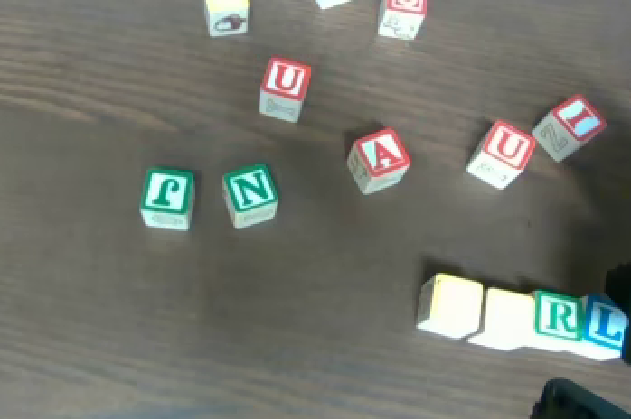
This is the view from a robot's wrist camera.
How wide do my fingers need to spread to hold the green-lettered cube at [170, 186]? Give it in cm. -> 3.1 centimeters
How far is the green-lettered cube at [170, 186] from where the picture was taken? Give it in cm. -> 37.5 centimeters
